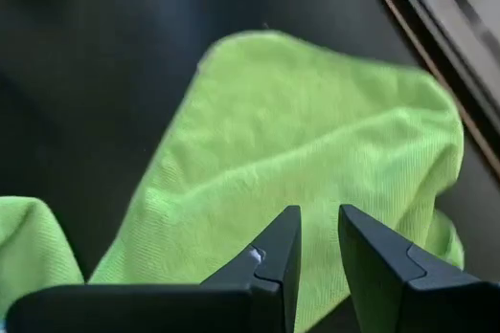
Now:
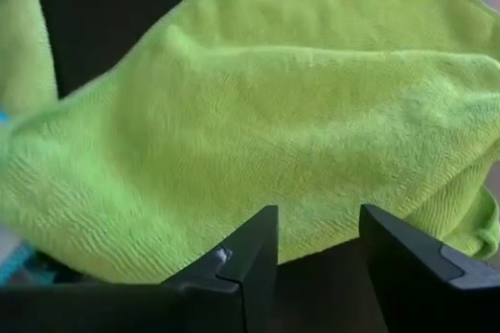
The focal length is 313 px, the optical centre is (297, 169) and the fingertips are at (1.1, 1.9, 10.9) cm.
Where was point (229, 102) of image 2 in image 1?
[206, 236]
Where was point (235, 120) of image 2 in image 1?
[214, 247]
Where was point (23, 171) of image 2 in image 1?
out of view
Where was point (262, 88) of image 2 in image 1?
[227, 213]
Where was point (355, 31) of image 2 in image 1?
[287, 131]
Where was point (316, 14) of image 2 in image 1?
[252, 129]
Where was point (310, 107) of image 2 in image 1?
[269, 213]
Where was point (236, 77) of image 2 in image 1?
[204, 213]
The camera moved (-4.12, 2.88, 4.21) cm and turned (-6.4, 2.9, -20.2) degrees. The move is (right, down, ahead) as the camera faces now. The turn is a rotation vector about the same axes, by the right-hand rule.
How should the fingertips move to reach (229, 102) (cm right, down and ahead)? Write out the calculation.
Match in image 1: (206, 236)
Lens distortion: small
Corrected for the turn = (206, 236) rotated by (6.4, -2.9, 20.2) degrees = (178, 163)
Disparity in y = 163 − 102 = 61 px
Pixels from centre = 163 − 169 = -6 px
Depth = (focal length × move down − pixels from centre × move ahead) ÷ disparity = (313 × 2.88 − (-6) × 4.21) ÷ 61 = (901.44 − (-25.26)) ÷ 61 = 926.7 ÷ 61 = 15.2 cm
Right of the camera = (x − centre x) × depth ÷ focal length = (229 − 297) × 15.2 ÷ 313 = -3.3 cm
Down from the camera = (y − centre y) × depth ÷ focal length = (102 − 169) × 15.2 ÷ 313 = -3.3 cm
Offset = (right, down, depth) − fingertips = (-3.3, -3.3, 15.2) − (1.1, 1.9, 10.9) = (-4.4, -5.2, 4.3) cm
Would the fingertips close on that exact spot? no
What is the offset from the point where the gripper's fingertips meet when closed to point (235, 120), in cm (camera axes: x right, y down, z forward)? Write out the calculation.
Match in image 1: (214, 247)
Lens distortion: small
Corrected for the turn = (214, 247) rotated by (6.4, -2.9, 20.2) degrees = (183, 176)
Disparity in y = 176 − 120 = 56 px
Pixels from centre = 176 − 169 = 7 px
Depth = (focal length × move down − pixels from centre × move ahead) ÷ disparity = (313 × 2.88 − 7 × 4.21) ÷ 56 = (901.44 − 29.47) ÷ 56 = 871.97 ÷ 56 = 15.6 cm
Right of the camera = (x − centre x) × depth ÷ focal length = (235 − 297) × 15.6 ÷ 313 = -3.1 cm
Down from the camera = (y − centre y) × depth ÷ focal length = (120 − 169) × 15.6 ÷ 313 = -2.4 cm
Offset = (right, down, depth) − fingertips = (-3.1, -2.4, 15.6) − (1.1, 1.9, 10.9) = (-4.2, -4.3, 4.7) cm
Would the fingertips close on that exact spot? no
